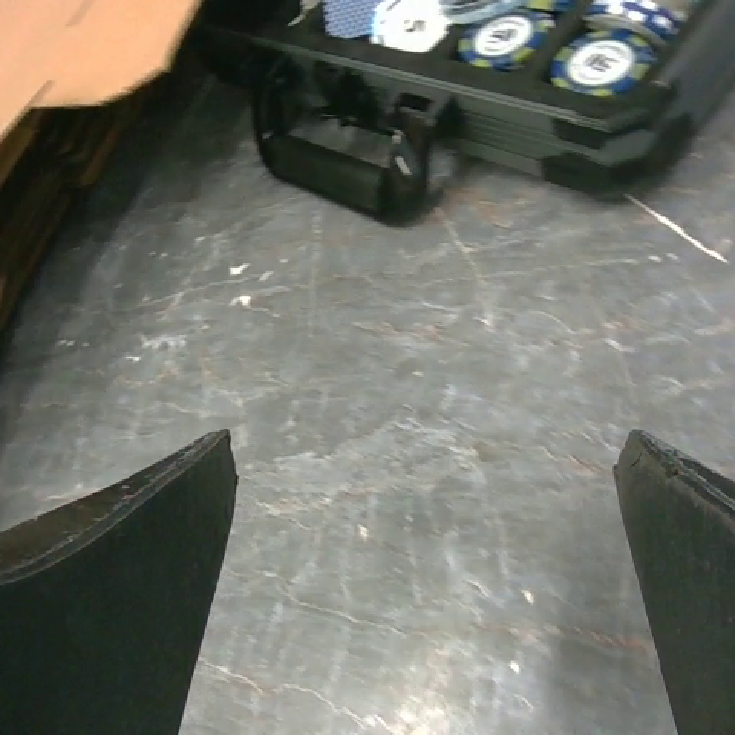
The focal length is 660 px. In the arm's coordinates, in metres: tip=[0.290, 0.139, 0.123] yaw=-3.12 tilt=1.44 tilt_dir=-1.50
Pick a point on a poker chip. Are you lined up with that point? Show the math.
Poker chip: pixel (604, 62)
Spot straight below the gripper: (534, 566)
Gap right in the picture ≈ 0.058 m
Gap up in the picture ≈ 0.193 m
Picture right, in the arm's axes = (cos(yaw), sin(yaw)) = (cos(-3.12), sin(-3.12)) = (-1.000, -0.022)
Picture up, in the arm's axes = (-sin(yaw), cos(yaw)) = (0.022, -1.000)
Move = gap right × picture right + gap up × picture up = 0.058 × (-1.000, -0.022) + 0.193 × (0.022, -1.000) = (-0.054, -0.194) m
Target = tip + move = (0.290, 0.139) + (-0.054, -0.194) = (0.236, -0.055) m
Length of the move = √((-0.054)² + (-0.194)²) = 0.201 m
Lined up (within 0.02 m)? 0.201 ≥ 0.02, so no
